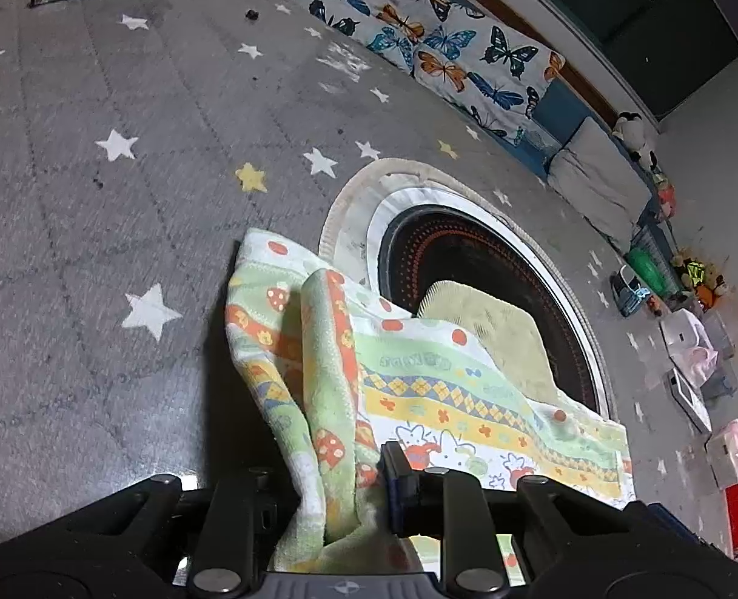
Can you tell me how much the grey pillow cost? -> No, I can't tell its price
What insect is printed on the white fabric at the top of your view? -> Butterflies
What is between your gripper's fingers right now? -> A colorful patterned cloth
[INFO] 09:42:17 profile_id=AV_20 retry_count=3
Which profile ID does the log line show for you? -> The log line shows the profile ID AV_20.
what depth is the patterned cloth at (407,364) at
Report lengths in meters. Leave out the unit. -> 0.201
